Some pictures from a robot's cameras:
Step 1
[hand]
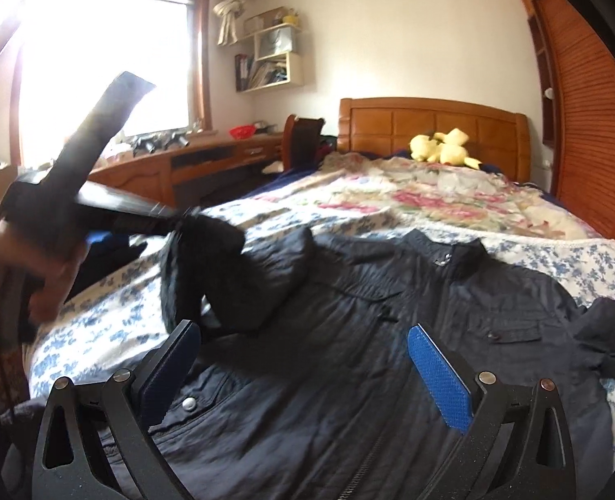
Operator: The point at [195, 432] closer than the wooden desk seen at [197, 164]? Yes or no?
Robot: yes
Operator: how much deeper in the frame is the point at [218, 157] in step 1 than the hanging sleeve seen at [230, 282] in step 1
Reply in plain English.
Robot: About 1.107 m.
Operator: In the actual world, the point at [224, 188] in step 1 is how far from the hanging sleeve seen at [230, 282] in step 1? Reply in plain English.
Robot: ~1.378 m
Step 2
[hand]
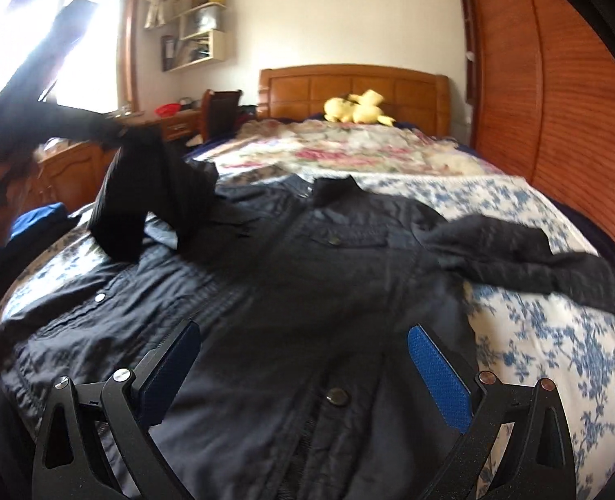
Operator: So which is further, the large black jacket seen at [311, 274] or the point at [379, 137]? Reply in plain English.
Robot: The point at [379, 137], I'd say.
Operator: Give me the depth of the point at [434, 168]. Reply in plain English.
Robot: It's roughly 0.757 m from the lens.
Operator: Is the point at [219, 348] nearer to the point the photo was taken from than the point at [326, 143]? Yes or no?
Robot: yes
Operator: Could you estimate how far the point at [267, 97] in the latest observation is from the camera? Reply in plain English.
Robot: It's roughly 1.657 m from the lens.
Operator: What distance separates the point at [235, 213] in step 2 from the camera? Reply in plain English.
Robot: 0.448 m or so.
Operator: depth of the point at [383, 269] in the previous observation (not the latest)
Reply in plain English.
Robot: Depth: 0.384 m.
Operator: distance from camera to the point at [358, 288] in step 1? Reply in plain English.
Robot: The camera is 0.354 m from the point at [358, 288] in step 1.
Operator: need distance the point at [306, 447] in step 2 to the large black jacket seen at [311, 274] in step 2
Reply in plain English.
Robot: 0.199 m
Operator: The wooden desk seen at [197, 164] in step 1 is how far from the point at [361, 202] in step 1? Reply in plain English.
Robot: Roughly 0.968 m.
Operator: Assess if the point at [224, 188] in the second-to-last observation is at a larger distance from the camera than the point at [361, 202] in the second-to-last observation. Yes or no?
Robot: yes
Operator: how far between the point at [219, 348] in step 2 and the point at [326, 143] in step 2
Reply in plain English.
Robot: Approximately 1.193 m.
